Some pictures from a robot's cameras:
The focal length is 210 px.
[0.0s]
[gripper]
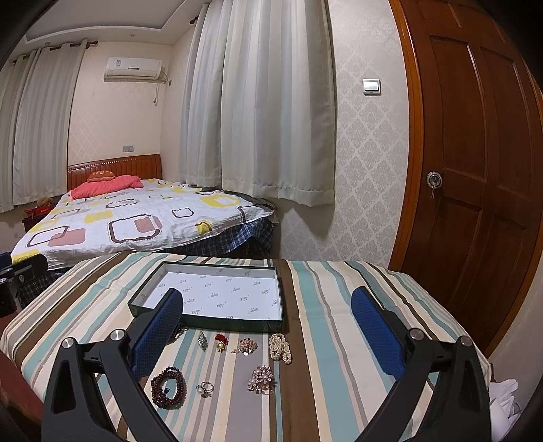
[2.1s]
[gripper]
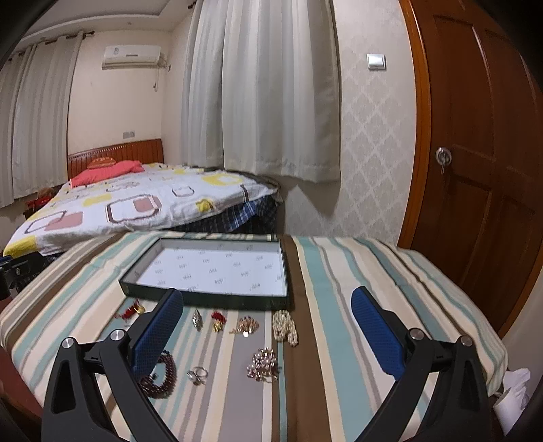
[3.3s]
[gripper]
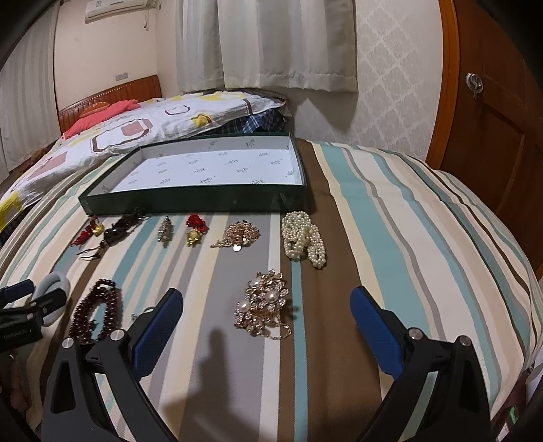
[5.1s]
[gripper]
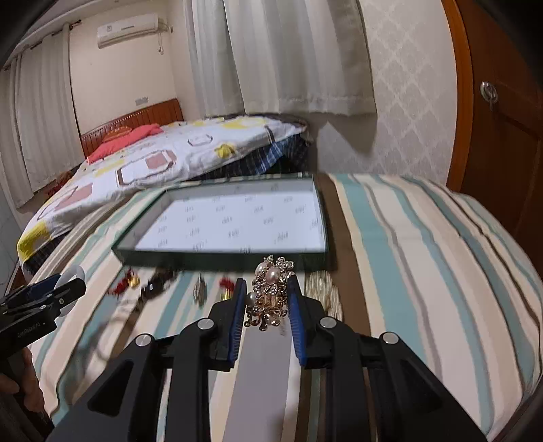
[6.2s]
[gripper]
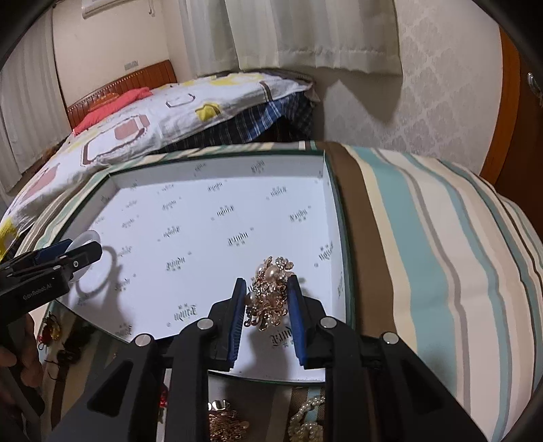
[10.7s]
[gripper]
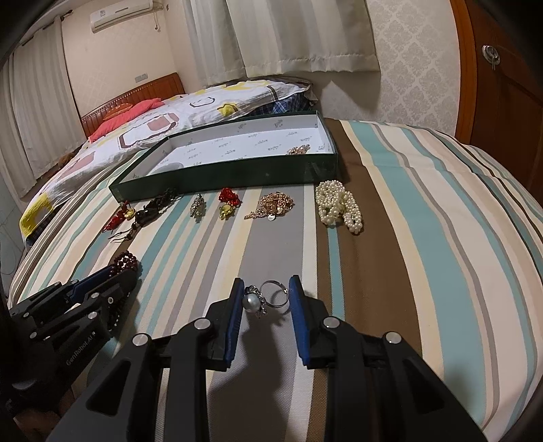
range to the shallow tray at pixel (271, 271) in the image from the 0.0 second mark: 56.3 centimetres
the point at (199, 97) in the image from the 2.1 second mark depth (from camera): 136.4 centimetres
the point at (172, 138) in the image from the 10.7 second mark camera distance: 40.5 centimetres
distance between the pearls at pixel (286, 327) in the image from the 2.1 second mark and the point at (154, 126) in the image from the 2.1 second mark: 306.2 centimetres
